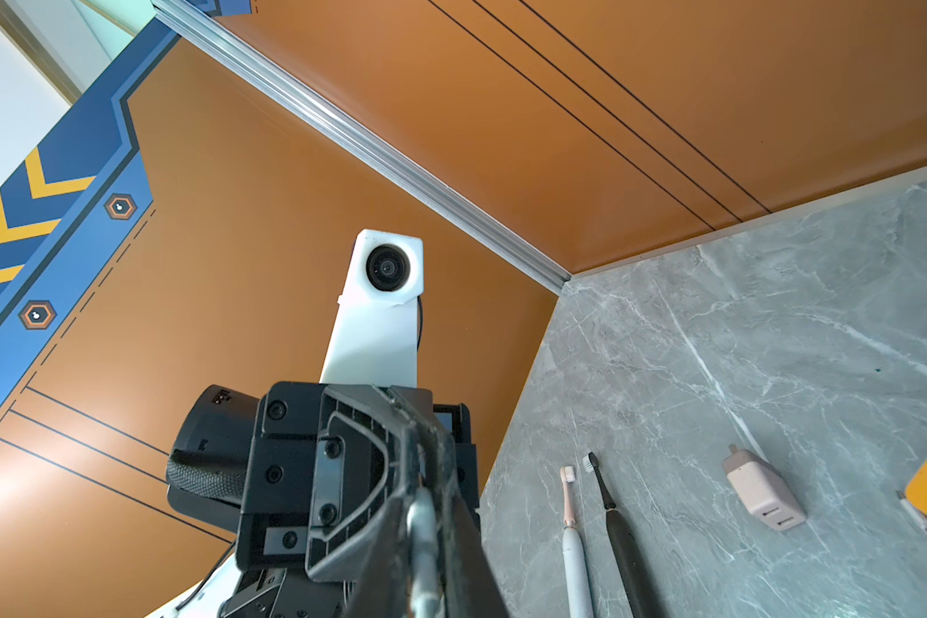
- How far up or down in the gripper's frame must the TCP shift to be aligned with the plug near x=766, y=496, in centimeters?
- down 18.5 cm
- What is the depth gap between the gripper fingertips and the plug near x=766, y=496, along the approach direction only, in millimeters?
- around 151 mm
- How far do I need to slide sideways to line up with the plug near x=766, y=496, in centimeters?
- right 26.9 cm
